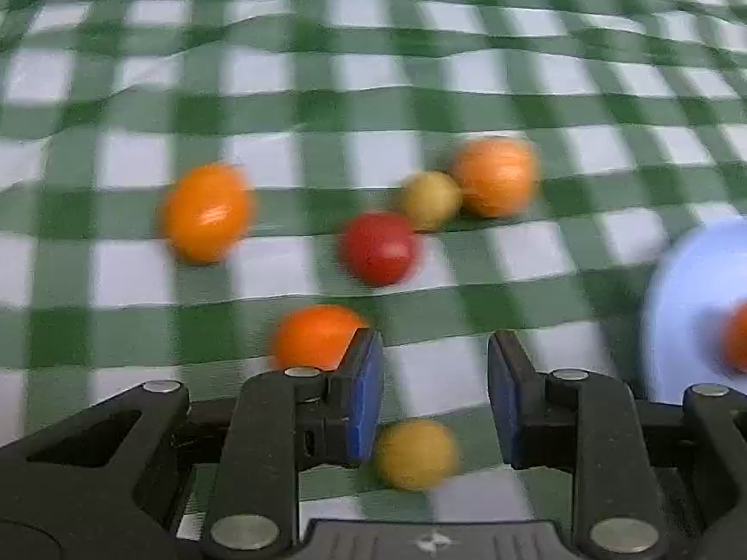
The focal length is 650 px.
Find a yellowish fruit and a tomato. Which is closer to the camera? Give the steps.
Yellowish fruit: pixel (414, 452), depth ≈ 21.4 cm
Tomato: pixel (376, 241), depth ≈ 27.1 cm
Comparison: 21.4 < 27.1
Answer: yellowish fruit
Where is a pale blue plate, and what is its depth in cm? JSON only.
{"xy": [732, 261], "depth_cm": 31.9}
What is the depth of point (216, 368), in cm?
23.3
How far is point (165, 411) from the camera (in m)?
0.084
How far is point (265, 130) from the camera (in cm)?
31.3
